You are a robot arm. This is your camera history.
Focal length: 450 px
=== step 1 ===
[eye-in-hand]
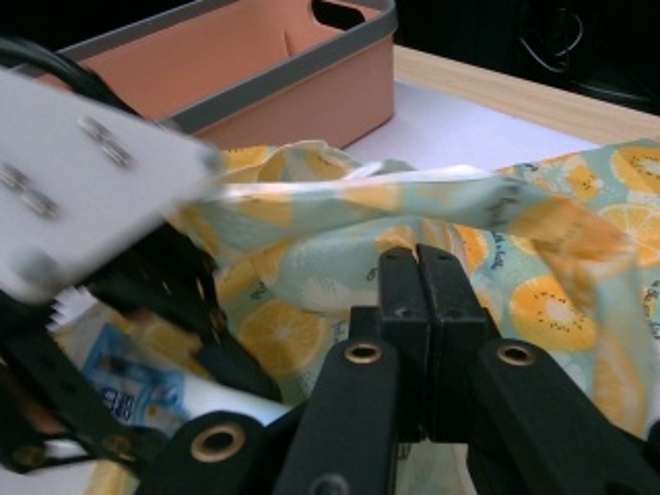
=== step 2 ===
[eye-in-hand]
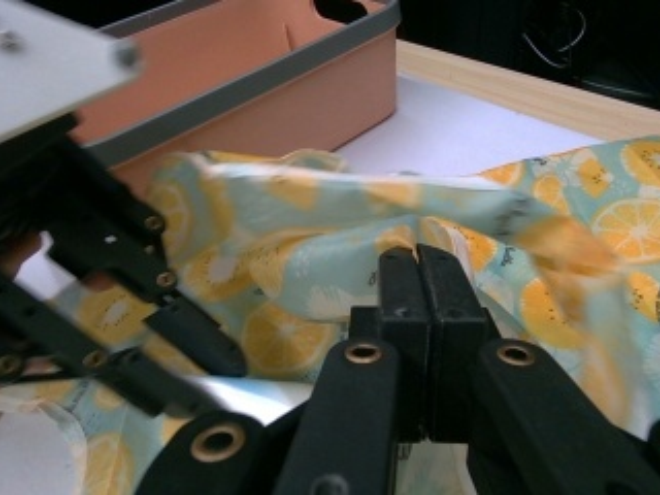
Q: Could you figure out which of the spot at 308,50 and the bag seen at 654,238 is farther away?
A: spot at 308,50
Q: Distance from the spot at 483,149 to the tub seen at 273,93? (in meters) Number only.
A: 0.156
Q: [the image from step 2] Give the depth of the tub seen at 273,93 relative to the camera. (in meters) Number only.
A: 0.291
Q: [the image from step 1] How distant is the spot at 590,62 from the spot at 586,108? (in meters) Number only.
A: 1.286
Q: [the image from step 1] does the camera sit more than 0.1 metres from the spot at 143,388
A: yes
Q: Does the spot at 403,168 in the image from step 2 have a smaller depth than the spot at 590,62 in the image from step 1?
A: yes
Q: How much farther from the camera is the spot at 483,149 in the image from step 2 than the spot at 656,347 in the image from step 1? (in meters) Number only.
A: 0.135
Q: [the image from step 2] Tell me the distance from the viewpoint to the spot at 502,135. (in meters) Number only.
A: 0.331
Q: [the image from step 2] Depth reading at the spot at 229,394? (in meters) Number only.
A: 0.168
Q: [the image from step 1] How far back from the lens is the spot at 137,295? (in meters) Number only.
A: 0.170
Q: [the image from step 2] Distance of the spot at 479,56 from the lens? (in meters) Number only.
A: 1.320
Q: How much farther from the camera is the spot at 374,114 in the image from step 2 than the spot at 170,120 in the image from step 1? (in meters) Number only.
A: 0.098
